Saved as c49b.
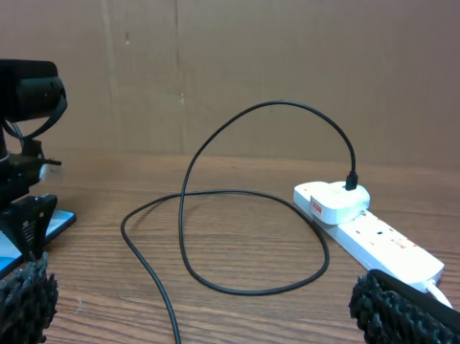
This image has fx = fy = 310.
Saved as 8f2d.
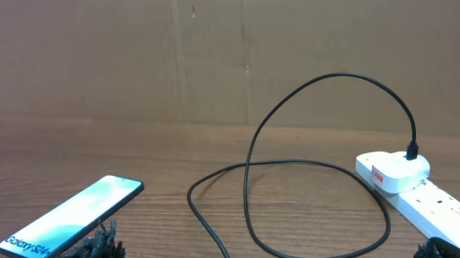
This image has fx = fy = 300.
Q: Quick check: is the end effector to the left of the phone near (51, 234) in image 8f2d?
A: no
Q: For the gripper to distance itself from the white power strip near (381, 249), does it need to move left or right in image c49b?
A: left
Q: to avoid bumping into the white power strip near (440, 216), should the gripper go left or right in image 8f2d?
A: left
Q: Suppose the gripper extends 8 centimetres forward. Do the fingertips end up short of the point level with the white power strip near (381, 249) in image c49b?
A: yes
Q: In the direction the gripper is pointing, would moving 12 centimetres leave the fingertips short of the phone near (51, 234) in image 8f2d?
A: yes
